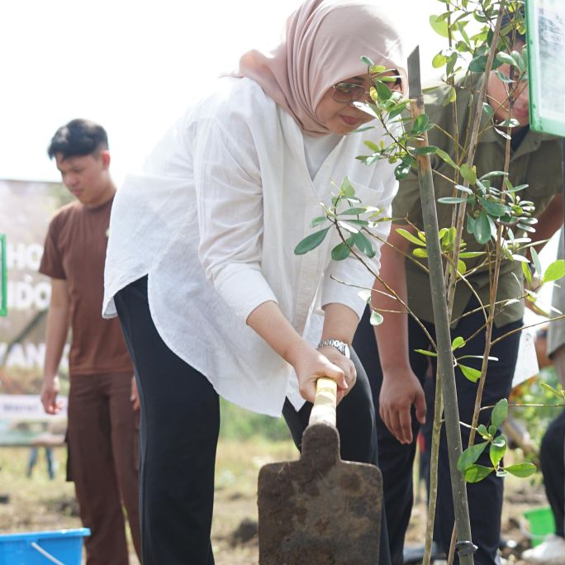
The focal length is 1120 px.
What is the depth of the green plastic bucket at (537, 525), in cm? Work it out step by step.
Edges: (535, 507), (535, 545)
Actual size ≈ 22.5 cm
Size in the image = 545 - 507 = 38 px
Depth = focal length · actual size / size in the image = 1120 · 22.5 / 38 = 663.2 cm
